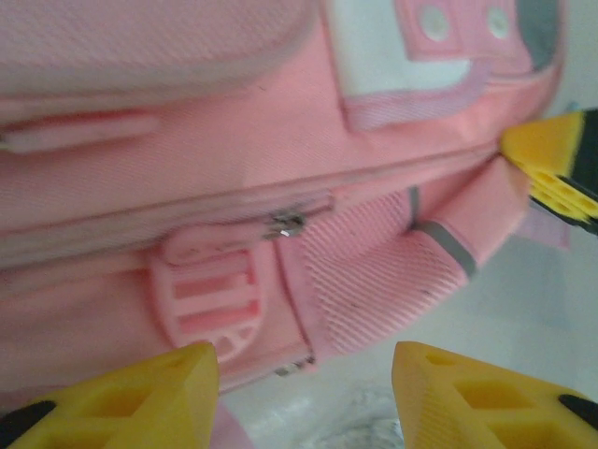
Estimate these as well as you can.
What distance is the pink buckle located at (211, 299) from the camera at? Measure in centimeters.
Approximately 10.7 centimeters
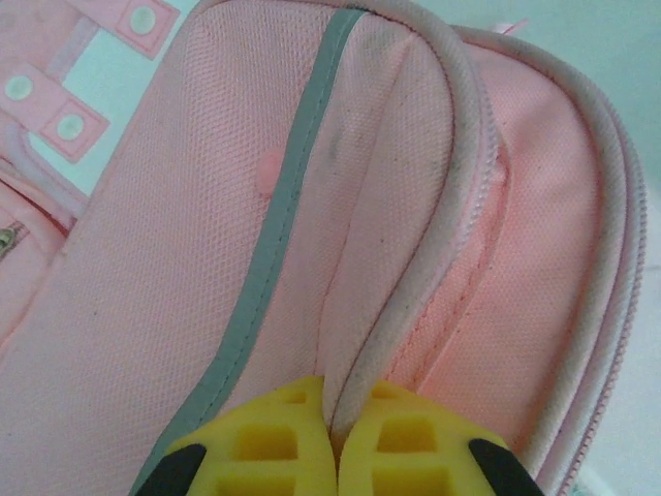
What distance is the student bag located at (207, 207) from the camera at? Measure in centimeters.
Approximately 13.4 centimeters
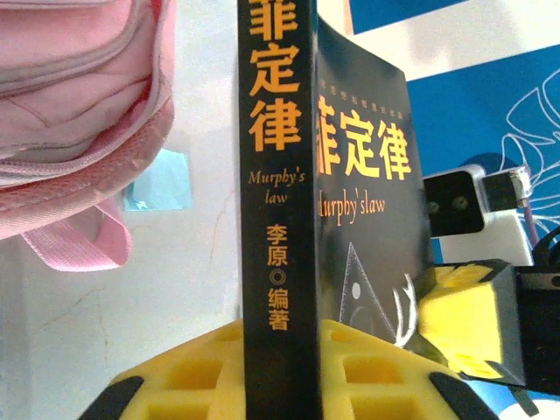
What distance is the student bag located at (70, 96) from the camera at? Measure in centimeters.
Approximately 16.8 centimeters
